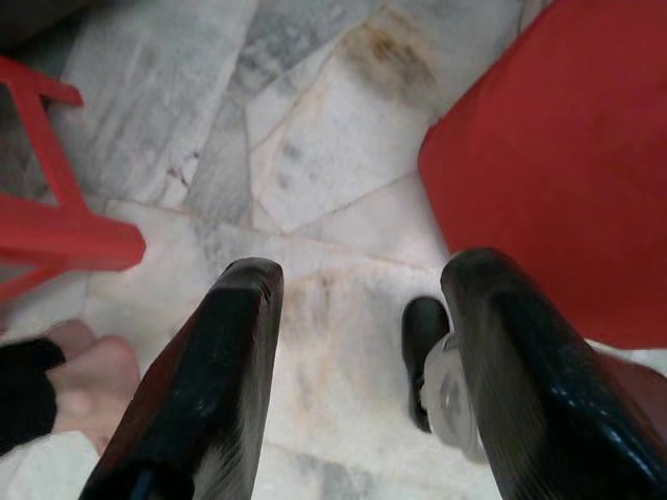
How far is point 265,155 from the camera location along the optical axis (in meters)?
0.66

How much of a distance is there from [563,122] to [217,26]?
1.859ft

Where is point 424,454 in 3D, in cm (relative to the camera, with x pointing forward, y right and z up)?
(60.8, 12.9, -29.7)

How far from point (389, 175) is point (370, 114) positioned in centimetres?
10.1

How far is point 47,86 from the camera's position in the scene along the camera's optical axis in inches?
25.16

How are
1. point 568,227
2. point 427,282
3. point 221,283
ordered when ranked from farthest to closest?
point 427,282
point 568,227
point 221,283

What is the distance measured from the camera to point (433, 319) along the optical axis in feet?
1.91

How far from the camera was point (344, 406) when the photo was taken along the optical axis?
0.62 meters

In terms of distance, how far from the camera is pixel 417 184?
635mm

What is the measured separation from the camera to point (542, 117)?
0.37m

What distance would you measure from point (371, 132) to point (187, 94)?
0.31m

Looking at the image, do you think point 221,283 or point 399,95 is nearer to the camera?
point 221,283

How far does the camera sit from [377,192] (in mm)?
641

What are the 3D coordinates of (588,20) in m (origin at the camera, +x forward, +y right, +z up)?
(0.315, 0.190, 0.171)

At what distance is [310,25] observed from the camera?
0.67 m

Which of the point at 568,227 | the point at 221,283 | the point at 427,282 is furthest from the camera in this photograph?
the point at 427,282

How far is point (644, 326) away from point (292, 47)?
23.57 inches

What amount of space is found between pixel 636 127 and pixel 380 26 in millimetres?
459

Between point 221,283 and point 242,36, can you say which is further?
point 242,36

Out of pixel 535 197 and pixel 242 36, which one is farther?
pixel 242 36

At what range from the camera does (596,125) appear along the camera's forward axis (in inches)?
13.19

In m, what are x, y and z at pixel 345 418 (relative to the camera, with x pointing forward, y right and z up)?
(0.623, 0.015, -0.250)
